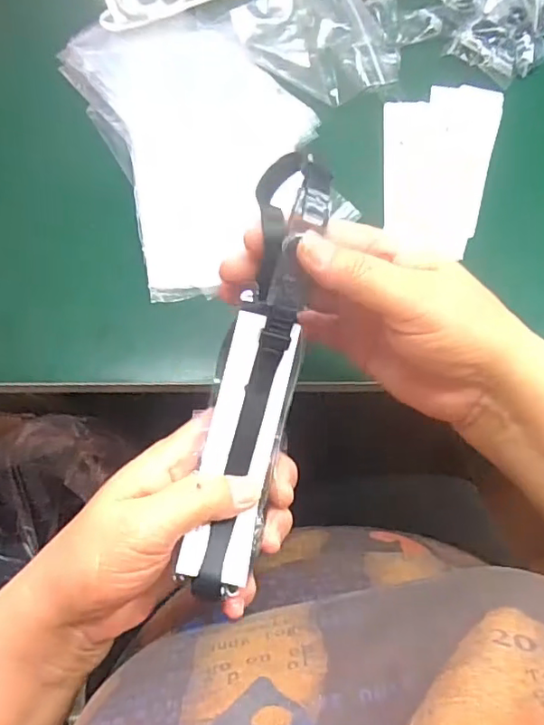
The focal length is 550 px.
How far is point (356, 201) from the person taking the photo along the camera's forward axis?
0.41m

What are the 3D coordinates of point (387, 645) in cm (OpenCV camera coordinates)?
(4.8, 11.8, 23.0)

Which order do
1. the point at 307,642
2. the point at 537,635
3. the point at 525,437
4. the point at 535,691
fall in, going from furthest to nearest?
1. the point at 525,437
2. the point at 307,642
3. the point at 537,635
4. the point at 535,691

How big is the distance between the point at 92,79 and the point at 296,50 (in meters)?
0.17

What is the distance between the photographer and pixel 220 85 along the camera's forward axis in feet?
1.47

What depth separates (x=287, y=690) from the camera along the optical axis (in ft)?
0.73

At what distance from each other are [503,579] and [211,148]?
35.5 centimetres

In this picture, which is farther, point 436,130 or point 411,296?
point 436,130

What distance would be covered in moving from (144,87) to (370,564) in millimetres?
398

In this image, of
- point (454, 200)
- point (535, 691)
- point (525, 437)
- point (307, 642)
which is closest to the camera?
point (535, 691)

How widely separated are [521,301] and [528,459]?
14.2 centimetres

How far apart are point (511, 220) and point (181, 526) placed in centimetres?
32.5

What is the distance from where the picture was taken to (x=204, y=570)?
0.838 feet

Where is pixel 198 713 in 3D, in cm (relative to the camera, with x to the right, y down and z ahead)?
(-2.9, 13.8, 21.8)

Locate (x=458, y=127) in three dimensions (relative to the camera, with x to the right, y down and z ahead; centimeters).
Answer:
(14.7, -18.5, 43.6)

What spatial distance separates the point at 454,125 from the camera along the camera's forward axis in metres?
0.44

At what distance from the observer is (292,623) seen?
0.839 ft

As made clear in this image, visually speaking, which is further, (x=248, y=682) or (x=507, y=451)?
(x=507, y=451)

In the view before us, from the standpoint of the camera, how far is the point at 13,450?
0.71m

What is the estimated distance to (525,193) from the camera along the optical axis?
1.383 feet

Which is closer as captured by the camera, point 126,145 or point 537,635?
point 537,635

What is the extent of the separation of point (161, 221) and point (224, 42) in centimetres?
17.5

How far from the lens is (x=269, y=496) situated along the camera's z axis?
28.4 cm
